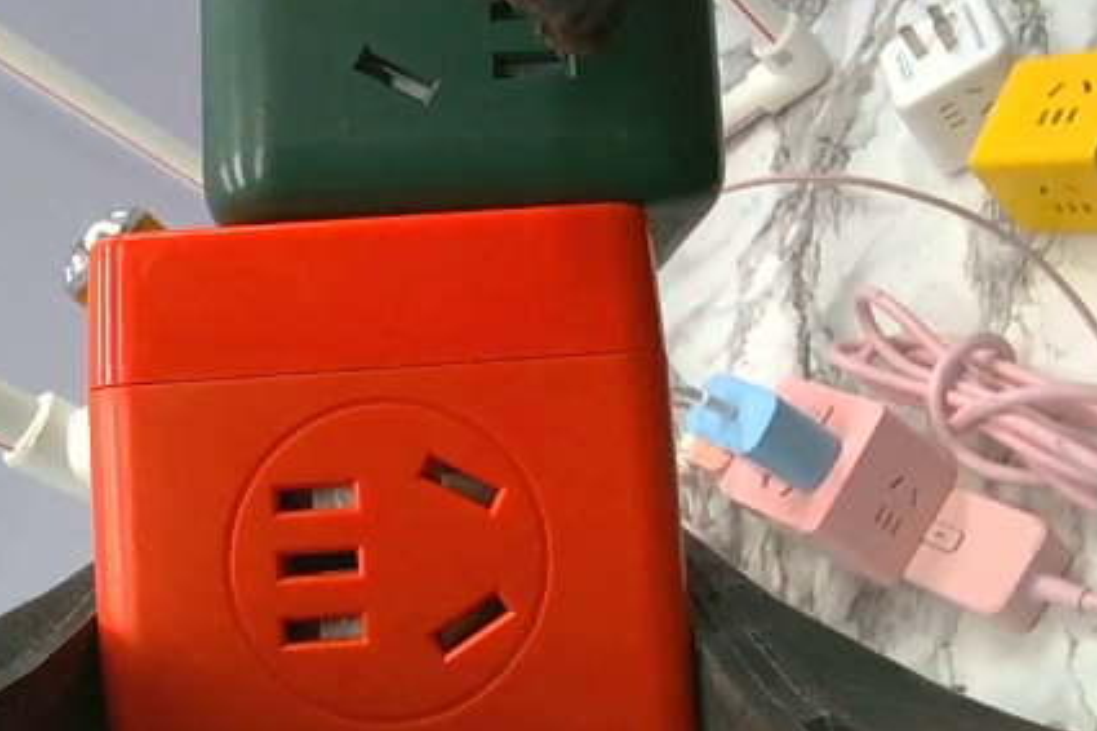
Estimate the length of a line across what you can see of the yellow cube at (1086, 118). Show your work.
True size ≈ 7.9 cm
Opposite edges: (1086, 50), (1086, 233)
Apparent size = 233 − 50 = 183 px
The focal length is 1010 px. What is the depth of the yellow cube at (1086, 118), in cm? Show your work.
Depth = focal length × true size ÷ apparent size = 1010 × 7.9 ÷ 183 = 43.6 cm
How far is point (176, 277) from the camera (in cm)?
10.0
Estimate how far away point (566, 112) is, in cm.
10.4
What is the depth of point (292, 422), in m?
0.10
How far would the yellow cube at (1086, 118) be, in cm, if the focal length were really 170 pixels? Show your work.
Depth = focal length × true size ÷ apparent size = 170 × 7.9 ÷ 183 = 7.3 cm
